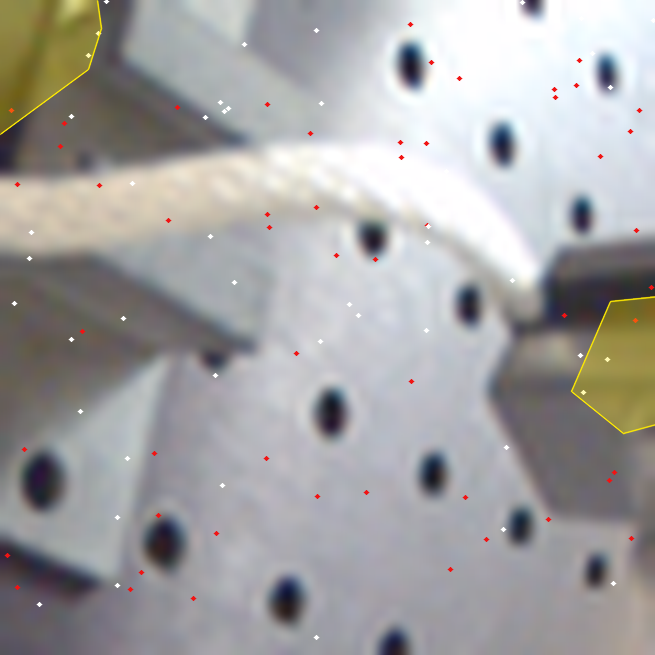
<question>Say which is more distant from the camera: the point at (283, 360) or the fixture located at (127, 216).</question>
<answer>point at (283, 360)</answer>
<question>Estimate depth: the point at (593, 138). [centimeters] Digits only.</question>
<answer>23.7</answer>
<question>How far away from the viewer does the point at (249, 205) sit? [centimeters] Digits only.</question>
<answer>12.4</answer>
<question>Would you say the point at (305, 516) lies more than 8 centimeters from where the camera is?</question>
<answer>Yes.</answer>
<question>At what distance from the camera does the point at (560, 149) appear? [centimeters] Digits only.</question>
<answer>23.1</answer>
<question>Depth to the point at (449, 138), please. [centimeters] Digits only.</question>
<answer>21.2</answer>
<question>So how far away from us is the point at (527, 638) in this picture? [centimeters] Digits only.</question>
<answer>22.5</answer>
